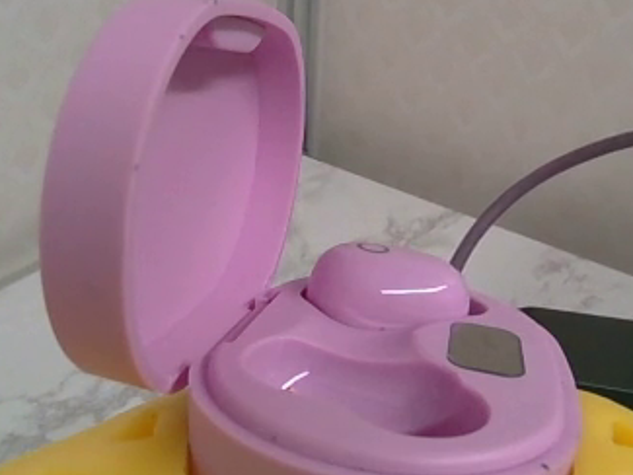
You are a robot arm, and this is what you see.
Input: The spot at (26, 314) — depth? [centimeters] Digits only.
Output: 61.3
Input: The spot at (598, 49) — depth? [centimeters] Digits only.
Output: 69.7
Input: The spot at (213, 433) — depth? [centimeters] Digits only.
Output: 7.6
Input: The spot at (485, 460) — depth? [centimeters] Digits only.
Output: 6.9
Input: The spot at (273, 405) — depth? [centimeters] Digits only.
Output: 7.6
Input: The spot at (2, 236) — depth? [centimeters] Digits only.
Output: 66.9
Input: How much distance separates the camera from the spot at (435, 53)? [centimeters] Digits only.
Output: 80.7
